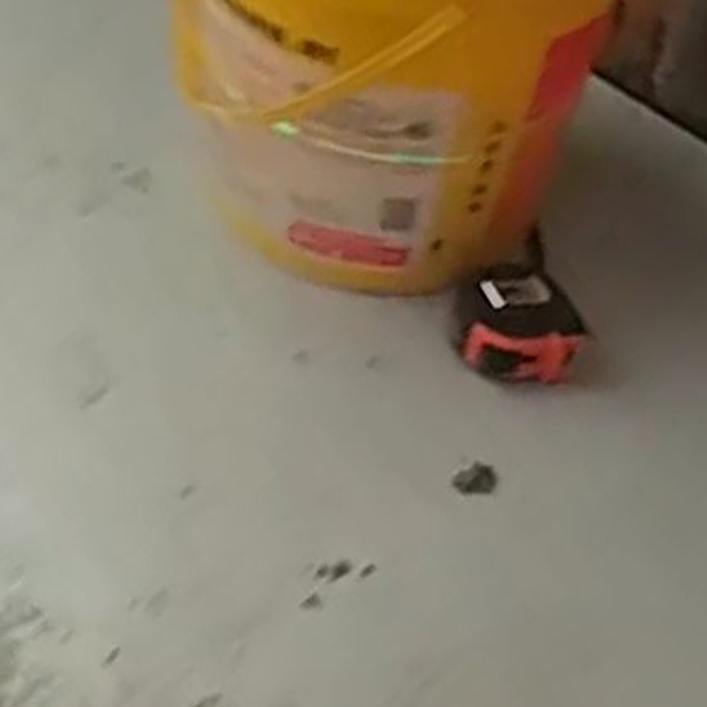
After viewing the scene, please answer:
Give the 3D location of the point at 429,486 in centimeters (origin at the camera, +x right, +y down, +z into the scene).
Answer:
(3.8, 6.8, 66.6)

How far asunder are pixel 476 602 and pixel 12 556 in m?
0.224

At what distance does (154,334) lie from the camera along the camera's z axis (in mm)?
690

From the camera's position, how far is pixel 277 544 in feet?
2.062

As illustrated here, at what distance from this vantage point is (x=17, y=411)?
659 millimetres

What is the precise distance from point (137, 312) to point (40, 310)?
55mm

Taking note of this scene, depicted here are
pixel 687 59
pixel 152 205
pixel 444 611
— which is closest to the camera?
pixel 444 611

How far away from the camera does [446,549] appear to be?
0.645 metres

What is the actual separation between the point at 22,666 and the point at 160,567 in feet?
0.256

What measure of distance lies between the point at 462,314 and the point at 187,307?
0.496 ft

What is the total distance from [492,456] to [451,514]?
1.91 inches

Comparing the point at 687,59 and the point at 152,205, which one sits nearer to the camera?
the point at 152,205

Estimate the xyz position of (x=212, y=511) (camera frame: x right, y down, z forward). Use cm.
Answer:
(-6.9, 7.7, 63.1)

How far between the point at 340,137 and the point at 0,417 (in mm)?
227

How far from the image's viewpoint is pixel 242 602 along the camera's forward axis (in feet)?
1.992

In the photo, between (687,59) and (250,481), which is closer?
(250,481)

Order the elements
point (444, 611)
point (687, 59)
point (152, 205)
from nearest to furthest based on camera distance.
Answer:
point (444, 611)
point (152, 205)
point (687, 59)

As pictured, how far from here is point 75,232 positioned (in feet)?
2.452

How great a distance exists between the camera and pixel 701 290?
2.558 ft

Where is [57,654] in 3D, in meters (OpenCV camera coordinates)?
(-0.134, 0.136, 0.578)

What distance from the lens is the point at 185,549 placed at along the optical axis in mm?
618

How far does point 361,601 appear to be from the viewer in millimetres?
618
